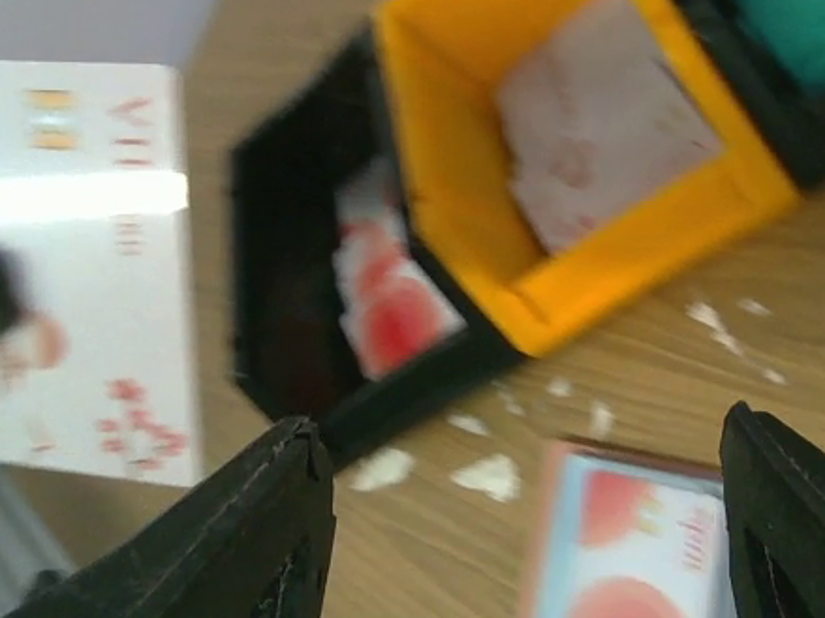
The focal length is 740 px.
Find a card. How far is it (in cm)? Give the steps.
Pixel: (59, 164)
Endpoints: (52, 64), (75, 471)
Apparent size = sqrt((75 - 52)^2 + (471 - 64)^2) = 408 px
Real size: about 8.3 cm
Distance from the camera = focal length * real size / apparent size = 740 * 8.3 / 408 = 15.1 cm
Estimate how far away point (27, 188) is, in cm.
14.5
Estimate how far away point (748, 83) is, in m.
0.232
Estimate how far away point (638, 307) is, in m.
0.302
